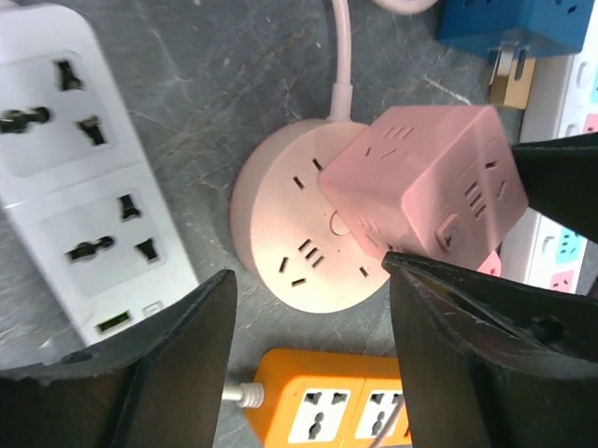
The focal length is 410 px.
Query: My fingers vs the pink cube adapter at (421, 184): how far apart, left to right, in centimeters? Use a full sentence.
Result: The left/right displacement of the pink cube adapter at (421, 184) relative to the tool tip is 4.1 cm to the right.
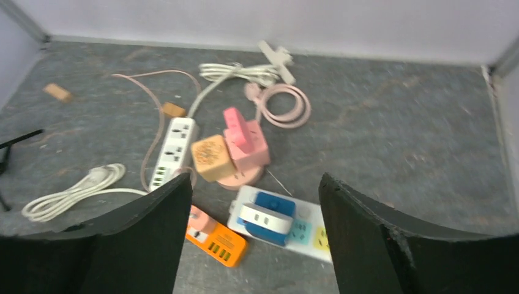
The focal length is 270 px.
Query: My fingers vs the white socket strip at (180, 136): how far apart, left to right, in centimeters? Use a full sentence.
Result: The left/right displacement of the white socket strip at (180, 136) relative to the tool tip is 15.1 cm to the left.
